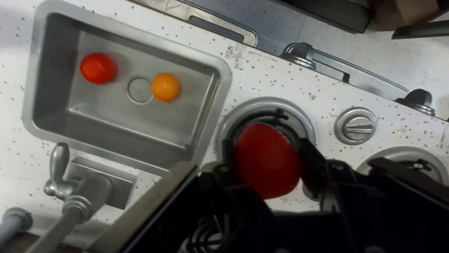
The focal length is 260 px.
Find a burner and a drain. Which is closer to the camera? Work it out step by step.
Burner: pixel (256, 115), depth ~ 34.9 cm
Drain: pixel (140, 90), depth ~ 40.0 cm
Compare the depths: 34.9 < 40.0
Closer: burner
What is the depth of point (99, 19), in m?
0.32
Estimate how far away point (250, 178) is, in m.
0.15
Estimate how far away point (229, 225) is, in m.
0.10
